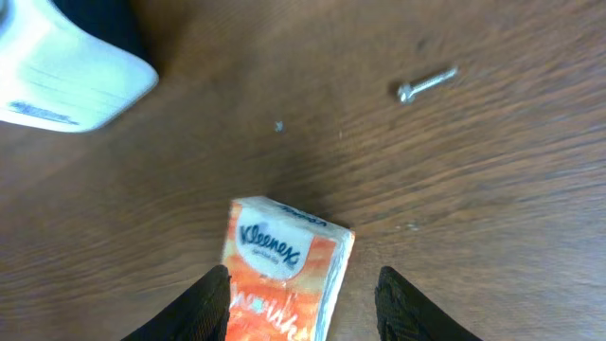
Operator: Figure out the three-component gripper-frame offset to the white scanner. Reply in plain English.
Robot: Roughly 113 millimetres left, 51 millimetres up and 88 millimetres forward.
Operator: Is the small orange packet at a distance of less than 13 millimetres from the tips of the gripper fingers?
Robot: No
